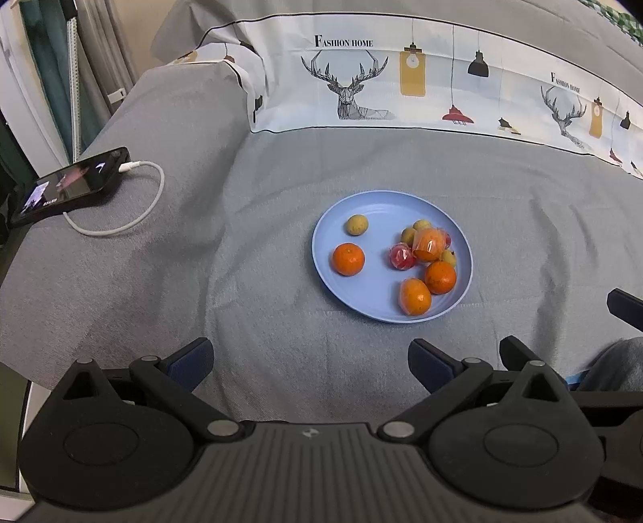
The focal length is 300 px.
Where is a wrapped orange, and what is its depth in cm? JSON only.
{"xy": [428, 244], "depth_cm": 32.1}
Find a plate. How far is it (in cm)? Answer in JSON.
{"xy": [378, 209], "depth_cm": 39.8}
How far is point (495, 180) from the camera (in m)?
0.442
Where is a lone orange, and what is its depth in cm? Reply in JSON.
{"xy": [348, 258], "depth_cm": 33.2}
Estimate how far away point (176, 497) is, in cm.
3.7
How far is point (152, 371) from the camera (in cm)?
8.3
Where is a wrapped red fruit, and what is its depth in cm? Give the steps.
Pixel: (402, 256)
Edges: (395, 245), (406, 269)
Size in pixels = √((406 - 395)² + (269 - 245)²) = 26 px
True size ≈ 3.1 cm
Depth = focal length × true size / size in pixels = 300 × 3.1 / 26 = 35.8 cm
